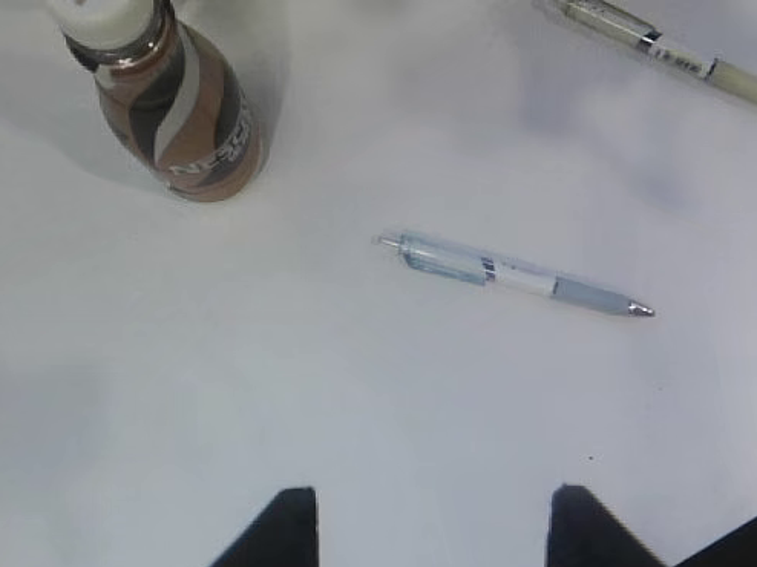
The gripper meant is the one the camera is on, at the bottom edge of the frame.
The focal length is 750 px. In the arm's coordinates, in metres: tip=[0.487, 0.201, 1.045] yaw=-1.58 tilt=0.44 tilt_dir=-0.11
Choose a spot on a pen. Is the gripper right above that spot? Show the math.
Pen: at (425, 253)
Where the gripper would land: (400, 443)
Offset right in the image ≈ 0.012 m
Offset up in the image ≈ 0.098 m
Image right, in the arm's axes = (cos(yaw), sin(yaw)) = (cos(-1.58), sin(-1.58)) = (-0.009, -1.000)
Image up, in the arm's axes = (-sin(yaw), cos(yaw)) = (1.000, -0.009)
Move = offset right × image right + offset up × image up = 0.012 × (-0.009, -1.000) + 0.098 × (1.000, -0.009) = (0.098, -0.013) m
New position = tip + move = (0.487, 0.201) + (0.098, -0.013) = (0.585, 0.188) m
Distance to move = √(0.098² + (-0.013)²) = 0.099 m
Lined up (within 0.02 m)? 0.099 ≥ 0.02, so no
